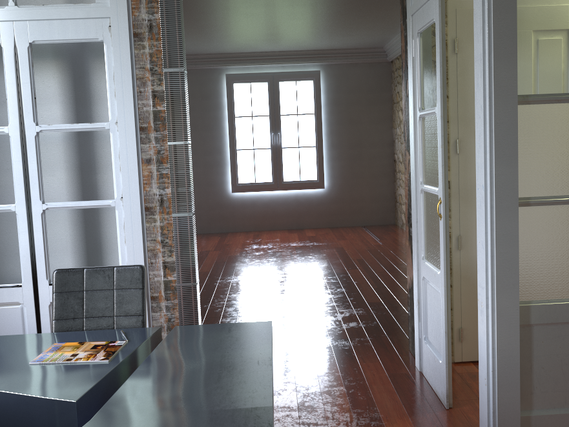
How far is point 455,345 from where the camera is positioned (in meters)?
3.68

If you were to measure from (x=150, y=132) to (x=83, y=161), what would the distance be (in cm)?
63

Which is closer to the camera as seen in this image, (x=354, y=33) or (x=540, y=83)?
(x=540, y=83)

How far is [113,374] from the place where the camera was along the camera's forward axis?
6.98 feet

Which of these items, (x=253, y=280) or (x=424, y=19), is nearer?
(x=424, y=19)

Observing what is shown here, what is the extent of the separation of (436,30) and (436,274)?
4.23 ft

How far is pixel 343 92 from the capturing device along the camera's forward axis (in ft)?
31.6

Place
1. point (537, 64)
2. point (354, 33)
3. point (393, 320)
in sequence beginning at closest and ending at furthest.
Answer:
point (537, 64) → point (393, 320) → point (354, 33)

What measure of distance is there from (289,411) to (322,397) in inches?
9.5

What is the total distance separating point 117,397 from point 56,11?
2.18 metres

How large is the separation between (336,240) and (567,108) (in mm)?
6236

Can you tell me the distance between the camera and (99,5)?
3.09m

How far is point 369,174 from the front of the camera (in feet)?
32.2

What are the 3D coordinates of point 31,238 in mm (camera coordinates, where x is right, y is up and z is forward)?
(-1412, -136, 3229)

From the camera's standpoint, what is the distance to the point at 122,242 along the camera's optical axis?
3.25 metres

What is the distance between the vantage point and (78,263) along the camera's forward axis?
3.61 m

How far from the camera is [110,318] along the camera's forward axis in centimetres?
268

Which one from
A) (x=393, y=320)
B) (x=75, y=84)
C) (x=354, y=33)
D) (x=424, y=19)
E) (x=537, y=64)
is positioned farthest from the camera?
(x=354, y=33)

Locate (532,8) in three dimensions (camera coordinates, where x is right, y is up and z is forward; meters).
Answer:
(1.03, 0.85, 2.33)

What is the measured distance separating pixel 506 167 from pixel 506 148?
0.26 ft

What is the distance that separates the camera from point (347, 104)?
9.66 m

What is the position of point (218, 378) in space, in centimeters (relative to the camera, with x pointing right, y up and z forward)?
(-23, -57, 199)

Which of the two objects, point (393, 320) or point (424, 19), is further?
point (393, 320)
